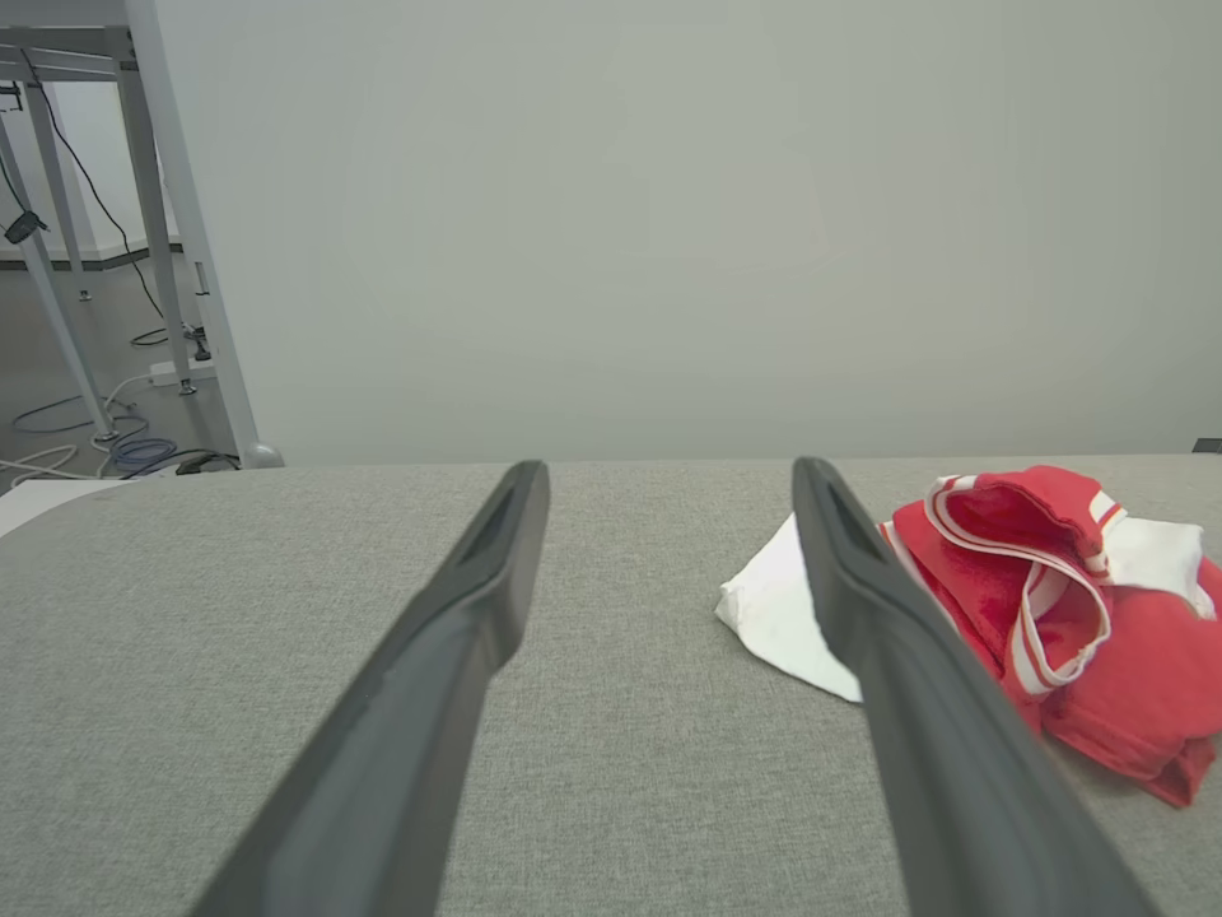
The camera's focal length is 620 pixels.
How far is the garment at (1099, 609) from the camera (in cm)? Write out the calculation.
True size: about 14.1 cm
Edges: (995, 474), (1213, 758)
Size in pixels = sqrt((1213 - 995)^2 + (758 - 474)^2) = 358 px
Depth = focal length * true size / size in pixels = 620 * 14.1 / 358 = 24.4 cm
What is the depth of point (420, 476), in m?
0.458
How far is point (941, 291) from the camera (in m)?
0.654
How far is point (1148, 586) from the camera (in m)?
0.270
